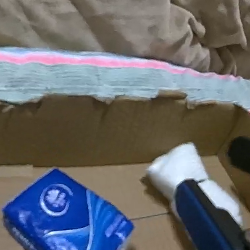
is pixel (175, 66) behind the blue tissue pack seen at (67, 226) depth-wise Yes
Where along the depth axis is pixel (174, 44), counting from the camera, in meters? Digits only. 0.348
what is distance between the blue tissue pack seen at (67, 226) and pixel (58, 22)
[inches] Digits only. 9.9
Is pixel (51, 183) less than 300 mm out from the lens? Yes
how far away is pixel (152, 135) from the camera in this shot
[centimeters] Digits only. 21.7
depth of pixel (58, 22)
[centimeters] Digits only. 30.1
